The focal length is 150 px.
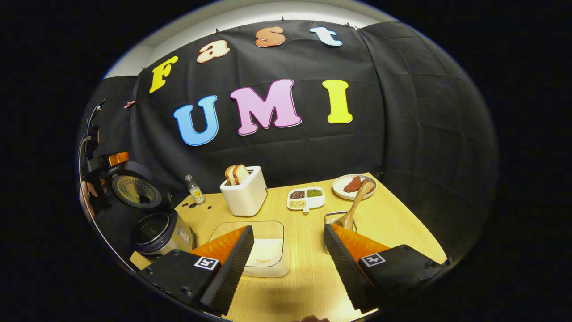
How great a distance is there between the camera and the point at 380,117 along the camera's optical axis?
32.14 inches

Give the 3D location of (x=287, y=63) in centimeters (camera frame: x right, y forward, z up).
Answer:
(0.0, 65.3, 68.1)

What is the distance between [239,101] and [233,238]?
2.586 ft

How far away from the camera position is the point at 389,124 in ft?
2.551

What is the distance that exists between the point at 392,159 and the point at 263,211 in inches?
36.25

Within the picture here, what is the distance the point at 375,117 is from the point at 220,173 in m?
1.123

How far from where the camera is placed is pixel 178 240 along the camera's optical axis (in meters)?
0.254

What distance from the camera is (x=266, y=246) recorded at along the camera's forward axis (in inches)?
14.65

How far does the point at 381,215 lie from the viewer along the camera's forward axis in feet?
1.322

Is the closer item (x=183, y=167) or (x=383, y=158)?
(x=183, y=167)

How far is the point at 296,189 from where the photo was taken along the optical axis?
27.90 inches

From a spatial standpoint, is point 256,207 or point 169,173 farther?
point 169,173

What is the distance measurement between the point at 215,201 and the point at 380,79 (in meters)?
1.433

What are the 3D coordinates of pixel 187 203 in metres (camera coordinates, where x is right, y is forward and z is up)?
(-0.646, 0.730, -0.282)

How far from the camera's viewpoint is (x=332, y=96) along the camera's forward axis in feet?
2.451

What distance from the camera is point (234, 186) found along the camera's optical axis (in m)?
0.520

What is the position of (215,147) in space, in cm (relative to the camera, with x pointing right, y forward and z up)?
(-42.8, 77.2, 11.7)

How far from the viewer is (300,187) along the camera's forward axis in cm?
74.6

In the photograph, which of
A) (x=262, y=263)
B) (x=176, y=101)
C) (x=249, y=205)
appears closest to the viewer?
(x=262, y=263)

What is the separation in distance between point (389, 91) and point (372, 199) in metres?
0.837

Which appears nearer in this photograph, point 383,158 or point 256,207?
point 256,207

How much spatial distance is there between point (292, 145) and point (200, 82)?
29.63 inches

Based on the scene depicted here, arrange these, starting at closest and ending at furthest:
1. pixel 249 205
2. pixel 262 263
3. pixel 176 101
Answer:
pixel 262 263 < pixel 249 205 < pixel 176 101
